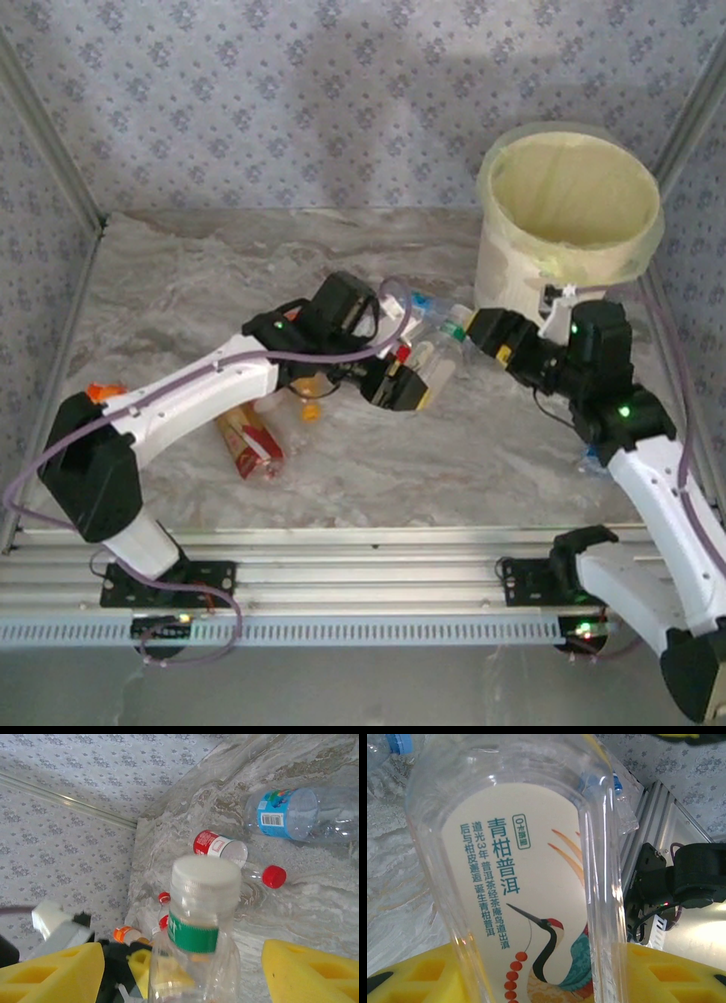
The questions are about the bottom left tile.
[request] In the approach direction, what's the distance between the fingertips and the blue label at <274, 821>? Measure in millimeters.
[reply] 228 mm.
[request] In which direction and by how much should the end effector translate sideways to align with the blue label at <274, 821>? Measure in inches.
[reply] Right by 5.1 in.
